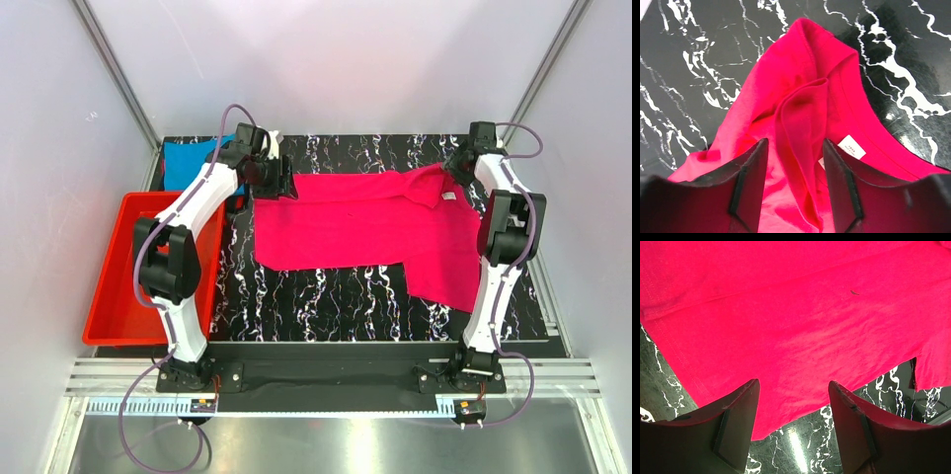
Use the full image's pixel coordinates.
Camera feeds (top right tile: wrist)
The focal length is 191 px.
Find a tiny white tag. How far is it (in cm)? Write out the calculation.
Pixel: (851, 147)
Edge pixels: (843, 139), (861, 157)
Apparent size = sqrt((861 - 843)^2 + (157 - 139)^2) = 25 px
Real size: about 2.4 cm
Depth = focal length * real size / apparent size = 191 * 2.4 / 25 = 18.3 cm
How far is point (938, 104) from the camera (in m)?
0.148
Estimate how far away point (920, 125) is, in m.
0.157
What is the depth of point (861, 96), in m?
0.165
